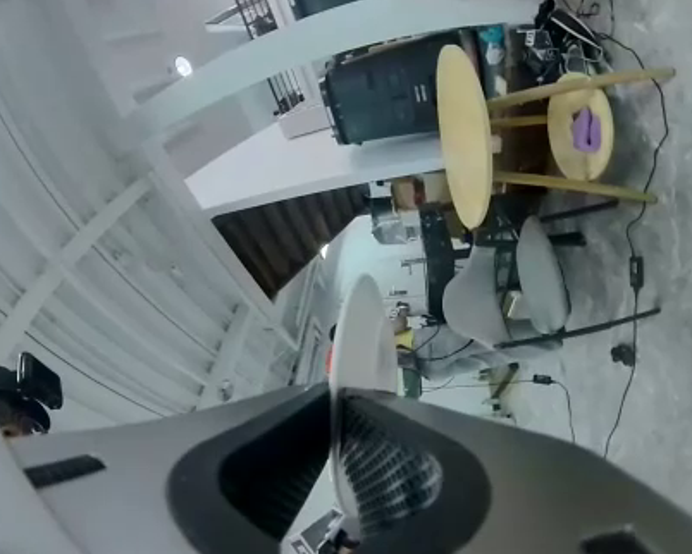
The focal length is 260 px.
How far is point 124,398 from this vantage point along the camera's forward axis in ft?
4.759

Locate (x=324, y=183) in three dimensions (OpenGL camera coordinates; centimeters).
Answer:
(-15.0, 66.4, -176.2)

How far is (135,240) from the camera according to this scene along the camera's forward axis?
5.368 ft

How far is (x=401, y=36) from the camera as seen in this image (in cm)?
88.2

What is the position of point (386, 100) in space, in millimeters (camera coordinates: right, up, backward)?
(259, 1080, -1390)

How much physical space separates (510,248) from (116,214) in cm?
233.8

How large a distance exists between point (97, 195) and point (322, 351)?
3.339 m

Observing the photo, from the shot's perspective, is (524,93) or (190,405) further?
(190,405)

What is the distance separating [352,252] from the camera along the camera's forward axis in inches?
196.74

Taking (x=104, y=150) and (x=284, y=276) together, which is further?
(x=284, y=276)

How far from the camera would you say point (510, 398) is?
8.790ft

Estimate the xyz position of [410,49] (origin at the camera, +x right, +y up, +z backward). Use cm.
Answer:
(39.1, 131.2, -117.4)

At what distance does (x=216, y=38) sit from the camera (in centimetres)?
427.9

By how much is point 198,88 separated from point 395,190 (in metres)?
1.710

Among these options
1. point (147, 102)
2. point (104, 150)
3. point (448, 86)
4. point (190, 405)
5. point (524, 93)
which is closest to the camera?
point (524, 93)

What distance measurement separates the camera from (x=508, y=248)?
1.115 meters

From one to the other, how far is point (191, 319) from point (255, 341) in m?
0.945

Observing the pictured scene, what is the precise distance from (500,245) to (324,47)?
123.6 centimetres

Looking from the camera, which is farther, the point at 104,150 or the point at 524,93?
the point at 104,150

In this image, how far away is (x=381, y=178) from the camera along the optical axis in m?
1.678

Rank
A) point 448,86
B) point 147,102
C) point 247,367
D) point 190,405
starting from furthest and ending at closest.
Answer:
point 247,367, point 190,405, point 147,102, point 448,86

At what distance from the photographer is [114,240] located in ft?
4.841

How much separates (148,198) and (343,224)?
2.528 m
